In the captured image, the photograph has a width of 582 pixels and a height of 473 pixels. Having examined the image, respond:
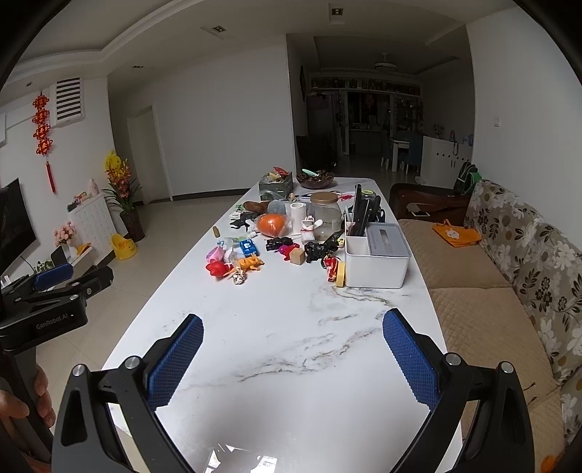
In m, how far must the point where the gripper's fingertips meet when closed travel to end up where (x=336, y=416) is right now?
0.31

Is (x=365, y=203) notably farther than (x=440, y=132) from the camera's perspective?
No

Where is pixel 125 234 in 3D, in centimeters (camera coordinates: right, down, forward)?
(-227.8, -24.6, 241.6)

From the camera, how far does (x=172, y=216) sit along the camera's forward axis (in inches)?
122.05

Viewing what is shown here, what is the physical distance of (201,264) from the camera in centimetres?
71.3

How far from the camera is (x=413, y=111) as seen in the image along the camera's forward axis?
16.221 feet

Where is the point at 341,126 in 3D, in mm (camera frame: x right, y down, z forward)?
(1374, -3537, 5476)

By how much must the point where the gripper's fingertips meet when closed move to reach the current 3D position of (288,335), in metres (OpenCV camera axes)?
(-0.010, 0.144, 0.335)

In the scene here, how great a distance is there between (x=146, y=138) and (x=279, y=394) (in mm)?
4534

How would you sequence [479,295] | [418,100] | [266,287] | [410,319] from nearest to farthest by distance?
[410,319]
[266,287]
[479,295]
[418,100]

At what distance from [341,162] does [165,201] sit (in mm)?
4091

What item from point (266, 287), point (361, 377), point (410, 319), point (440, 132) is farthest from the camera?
point (440, 132)

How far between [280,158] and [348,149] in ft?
11.35

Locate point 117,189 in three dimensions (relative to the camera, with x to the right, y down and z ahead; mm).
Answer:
(-2185, -782, 2063)

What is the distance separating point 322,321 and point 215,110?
3519mm

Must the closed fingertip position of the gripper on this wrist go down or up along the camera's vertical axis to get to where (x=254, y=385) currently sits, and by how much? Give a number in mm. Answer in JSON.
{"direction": "down", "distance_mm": 215}

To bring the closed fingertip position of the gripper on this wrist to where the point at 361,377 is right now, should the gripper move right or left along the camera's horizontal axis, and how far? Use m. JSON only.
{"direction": "right", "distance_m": 0.129}

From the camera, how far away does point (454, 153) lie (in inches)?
102.16

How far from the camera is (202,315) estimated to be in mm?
522

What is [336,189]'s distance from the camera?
1.27 meters

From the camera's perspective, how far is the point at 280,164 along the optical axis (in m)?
3.23

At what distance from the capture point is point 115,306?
150.8 cm

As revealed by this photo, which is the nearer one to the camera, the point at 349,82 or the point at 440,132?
the point at 440,132

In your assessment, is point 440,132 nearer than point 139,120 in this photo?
No

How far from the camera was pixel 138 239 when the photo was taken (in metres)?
2.51

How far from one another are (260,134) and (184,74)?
176.7 centimetres

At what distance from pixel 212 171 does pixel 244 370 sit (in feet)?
11.83
